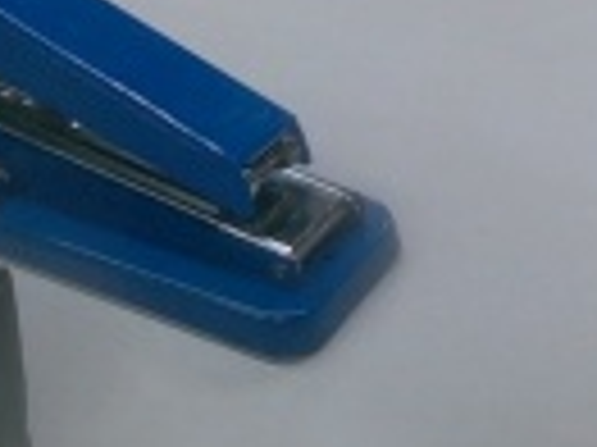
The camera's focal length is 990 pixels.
The scene depth at point (25, 125) is 24.2cm.
Point (271, 271) appears at a camera distance of 21.1cm.
Point (262, 358) sits 21.1cm from the camera.
The stapler at (116, 143) is at a depth of 22.1cm.
Measured from the camera, point (120, 394) is 20.5cm away.
